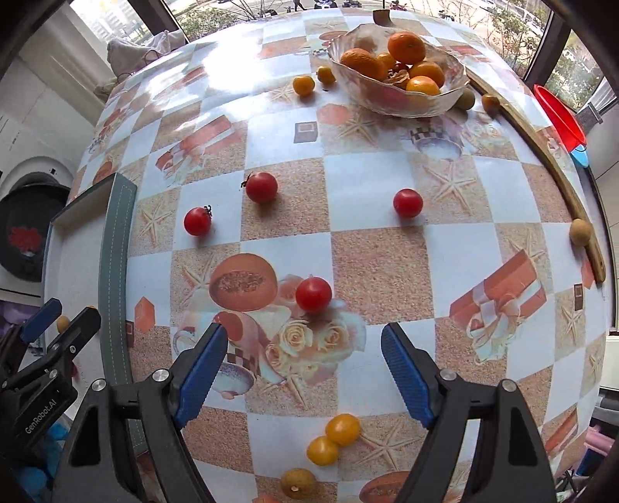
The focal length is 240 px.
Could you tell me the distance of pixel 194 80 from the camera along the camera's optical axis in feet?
0.778

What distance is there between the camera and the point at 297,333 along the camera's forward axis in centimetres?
15.1

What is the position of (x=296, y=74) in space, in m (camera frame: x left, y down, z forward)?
(0.008, -0.210, 0.201)

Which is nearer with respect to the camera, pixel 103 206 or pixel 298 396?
pixel 298 396

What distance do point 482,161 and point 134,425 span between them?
0.400 m

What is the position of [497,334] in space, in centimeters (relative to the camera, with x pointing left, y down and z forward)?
(-14.0, 5.1, 12.4)

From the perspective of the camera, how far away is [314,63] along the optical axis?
0.662 ft

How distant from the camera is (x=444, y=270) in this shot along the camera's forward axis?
141 mm

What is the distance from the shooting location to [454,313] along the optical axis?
0.134 meters

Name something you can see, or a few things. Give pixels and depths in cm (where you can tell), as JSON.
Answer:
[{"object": "red tomato", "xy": [313, 295], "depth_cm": 13.4}, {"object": "tan fruit", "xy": [579, 231]}]

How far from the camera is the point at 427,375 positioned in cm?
7.0

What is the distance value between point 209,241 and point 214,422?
145mm

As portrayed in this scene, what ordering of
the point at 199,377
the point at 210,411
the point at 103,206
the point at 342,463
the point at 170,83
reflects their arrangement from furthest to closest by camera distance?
the point at 170,83, the point at 103,206, the point at 210,411, the point at 342,463, the point at 199,377

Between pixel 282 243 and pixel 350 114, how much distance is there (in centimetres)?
13.2

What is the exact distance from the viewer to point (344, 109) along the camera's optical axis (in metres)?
0.180

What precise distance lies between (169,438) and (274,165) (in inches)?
7.30

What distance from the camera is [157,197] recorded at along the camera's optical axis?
19.8 centimetres

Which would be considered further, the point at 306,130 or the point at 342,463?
the point at 306,130
